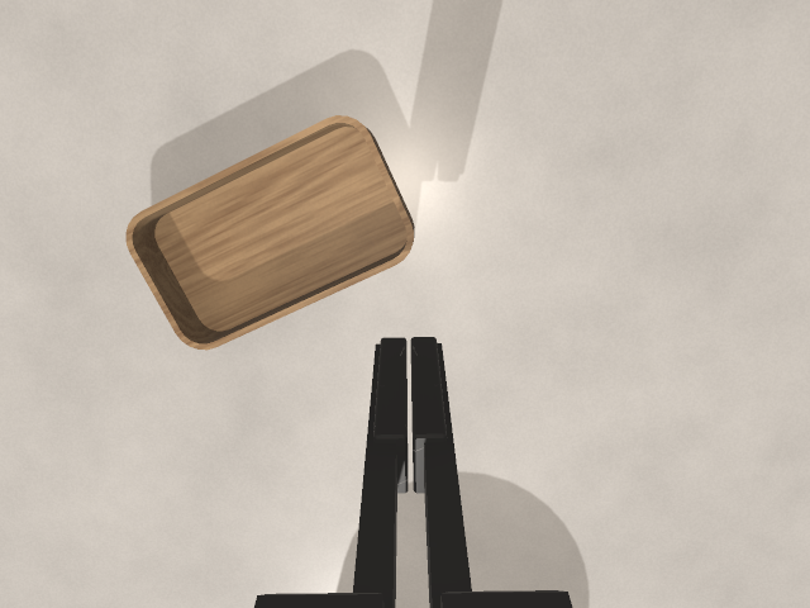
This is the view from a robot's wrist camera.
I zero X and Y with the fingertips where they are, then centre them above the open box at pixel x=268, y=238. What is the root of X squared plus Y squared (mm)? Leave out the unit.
48

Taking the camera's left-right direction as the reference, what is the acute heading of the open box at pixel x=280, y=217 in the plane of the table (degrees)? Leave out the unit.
25

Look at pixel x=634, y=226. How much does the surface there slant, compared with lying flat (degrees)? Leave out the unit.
0

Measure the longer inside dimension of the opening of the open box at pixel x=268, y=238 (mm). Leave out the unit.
72

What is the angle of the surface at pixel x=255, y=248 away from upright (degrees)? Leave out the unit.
90

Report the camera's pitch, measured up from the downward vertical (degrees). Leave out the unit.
13

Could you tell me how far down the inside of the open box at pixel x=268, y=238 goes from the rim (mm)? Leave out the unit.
14

